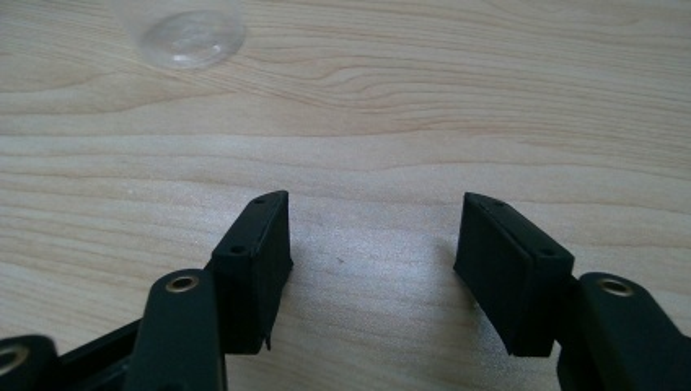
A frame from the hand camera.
- Of the spot at pixel <103, 35> and the spot at pixel <460, 210>, which is a longer way from the camera?
- The spot at pixel <103, 35>, I'd say.
- How far is the spot at pixel <284, 339> from me, looking through this camera?
- It's 9.8 cm away.
- Work out how far the spot at pixel <460, 210> is from the spot at pixel <103, 35>.
- The distance is about 17.8 cm.
